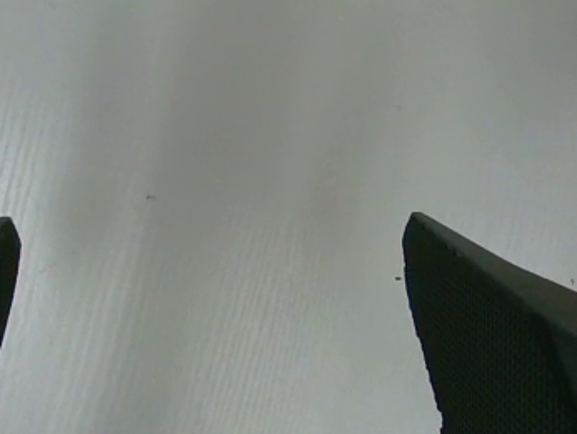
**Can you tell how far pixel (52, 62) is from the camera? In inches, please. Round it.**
Depth: 12 in.

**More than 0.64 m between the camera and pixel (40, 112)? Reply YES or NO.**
NO

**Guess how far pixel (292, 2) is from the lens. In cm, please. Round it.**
The depth is 33 cm.

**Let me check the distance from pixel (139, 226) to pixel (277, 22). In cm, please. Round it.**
roughly 12 cm

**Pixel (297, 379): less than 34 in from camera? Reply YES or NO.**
YES

